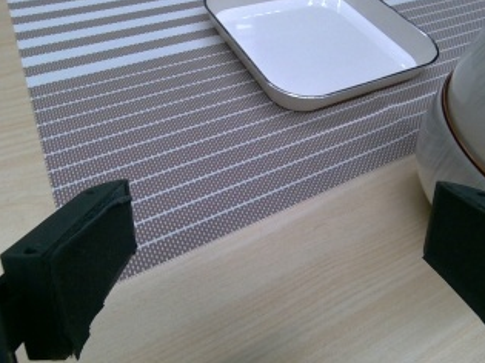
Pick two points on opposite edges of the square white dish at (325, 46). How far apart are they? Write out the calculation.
Physical size ≈ 15.7 cm
Opposite edges: (236, 52), (438, 52)
Size in pixels = 438 − 236 = 202 px
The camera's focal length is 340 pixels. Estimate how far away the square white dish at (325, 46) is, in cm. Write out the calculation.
Distance = focal length × physical size / size in pixels = 340 × 15.7 / 202 = 26.4 cm
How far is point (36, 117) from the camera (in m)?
0.207
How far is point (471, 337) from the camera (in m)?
0.156
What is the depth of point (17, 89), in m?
0.219
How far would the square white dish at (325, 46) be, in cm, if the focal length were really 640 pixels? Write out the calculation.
Distance = focal length × physical size / size in pixels = 640 × 15.7 / 202 = 49.7 cm
